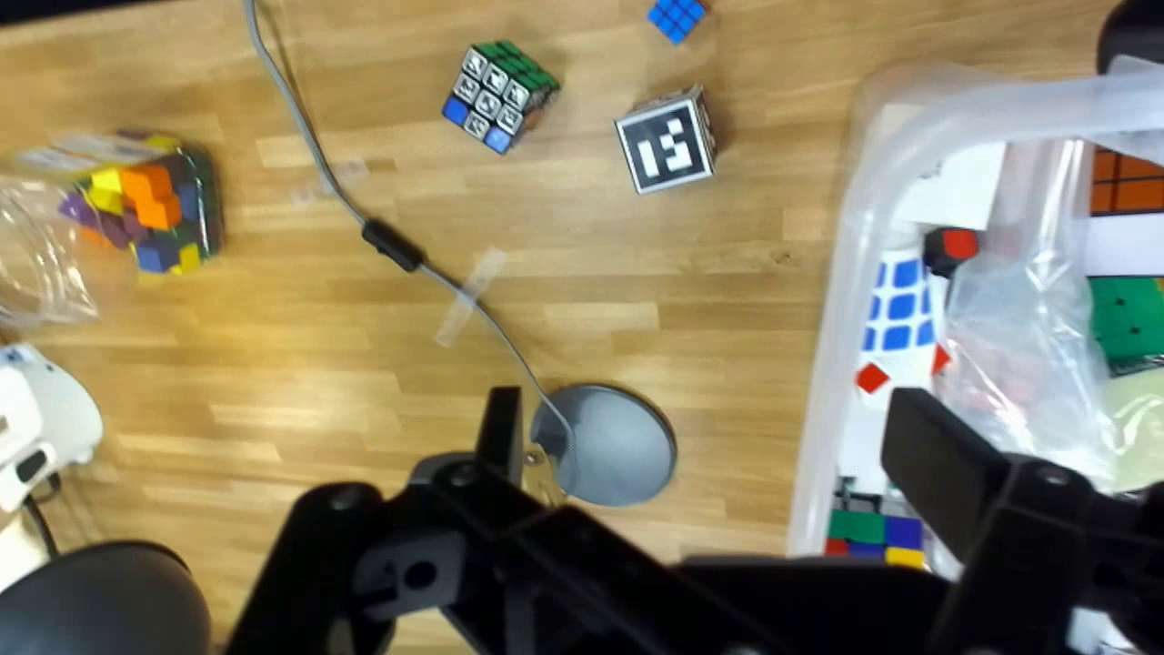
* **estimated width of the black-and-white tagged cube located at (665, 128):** 6.1 cm
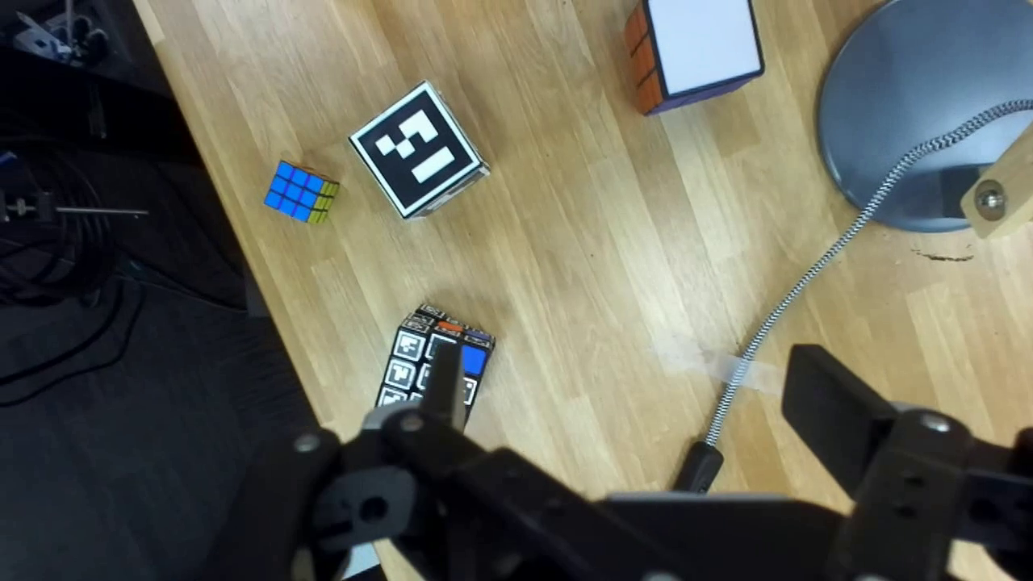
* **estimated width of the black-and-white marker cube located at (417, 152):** 5.5 cm
